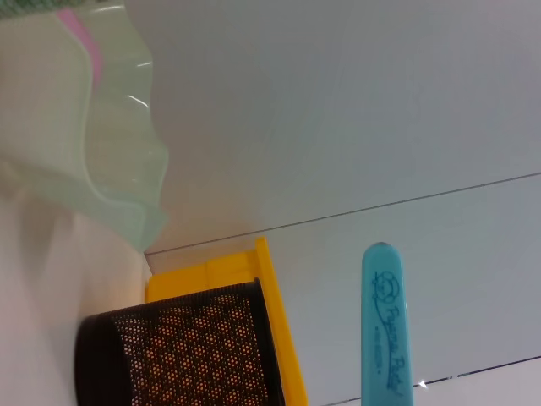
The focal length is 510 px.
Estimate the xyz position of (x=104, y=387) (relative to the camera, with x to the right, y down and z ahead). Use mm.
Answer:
(-84, 96, 272)

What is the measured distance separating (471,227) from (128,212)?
1.535 feet

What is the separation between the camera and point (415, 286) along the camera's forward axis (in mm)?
636

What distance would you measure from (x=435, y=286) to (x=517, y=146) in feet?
0.688

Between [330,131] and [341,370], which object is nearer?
[330,131]

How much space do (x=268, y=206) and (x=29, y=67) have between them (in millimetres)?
352

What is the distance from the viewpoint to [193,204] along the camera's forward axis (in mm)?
492

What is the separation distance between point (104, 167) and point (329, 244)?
0.307 metres

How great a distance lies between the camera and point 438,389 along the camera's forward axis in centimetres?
80.3

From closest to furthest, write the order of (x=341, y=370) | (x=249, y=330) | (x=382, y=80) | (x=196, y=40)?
(x=249, y=330) → (x=196, y=40) → (x=382, y=80) → (x=341, y=370)

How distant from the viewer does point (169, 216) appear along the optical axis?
0.498 metres

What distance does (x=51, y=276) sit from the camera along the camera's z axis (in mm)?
265

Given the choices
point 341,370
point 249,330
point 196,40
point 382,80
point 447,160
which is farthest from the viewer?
point 341,370

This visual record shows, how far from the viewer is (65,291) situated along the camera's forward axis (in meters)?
0.281

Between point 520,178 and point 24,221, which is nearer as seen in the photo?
point 24,221

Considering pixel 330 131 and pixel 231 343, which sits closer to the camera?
pixel 231 343

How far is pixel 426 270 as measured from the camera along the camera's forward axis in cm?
61.9

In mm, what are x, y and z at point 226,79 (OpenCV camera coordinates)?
(-31, -100, 410)

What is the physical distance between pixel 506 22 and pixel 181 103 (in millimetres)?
271

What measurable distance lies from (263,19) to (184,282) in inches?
9.56

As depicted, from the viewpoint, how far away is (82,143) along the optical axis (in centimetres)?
17.9

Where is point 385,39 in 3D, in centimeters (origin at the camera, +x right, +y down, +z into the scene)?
(9.5, -13.1, 41.0)

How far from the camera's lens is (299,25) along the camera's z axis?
391 mm
